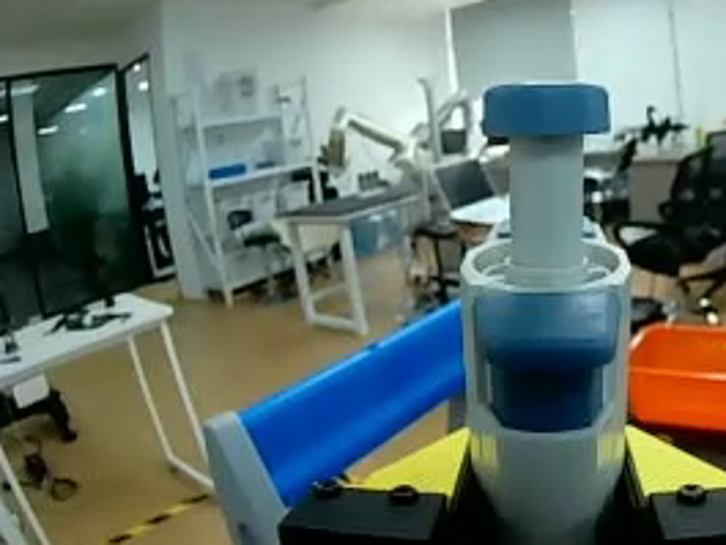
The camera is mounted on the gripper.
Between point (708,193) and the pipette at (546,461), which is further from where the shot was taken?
point (708,193)
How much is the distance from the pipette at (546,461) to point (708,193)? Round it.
3.5 meters
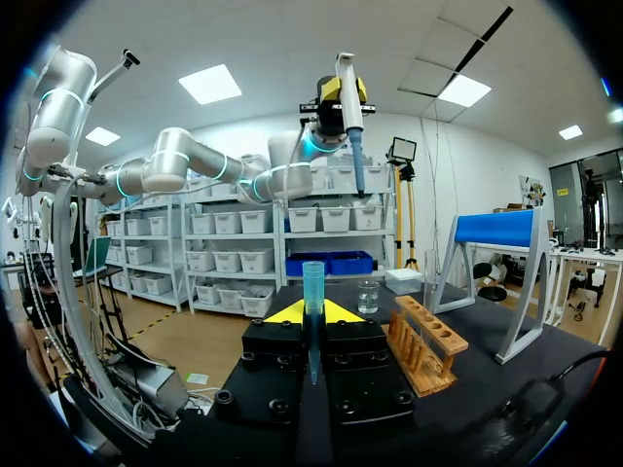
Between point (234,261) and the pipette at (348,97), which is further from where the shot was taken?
point (234,261)
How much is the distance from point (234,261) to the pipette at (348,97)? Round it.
2.1 meters
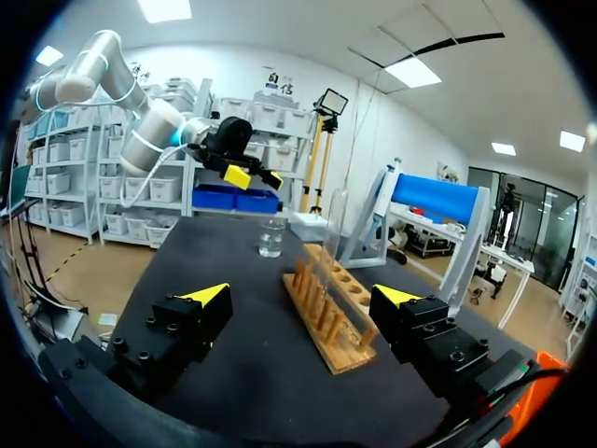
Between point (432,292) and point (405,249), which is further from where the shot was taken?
point (405,249)
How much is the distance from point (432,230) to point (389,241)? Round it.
0.8 meters
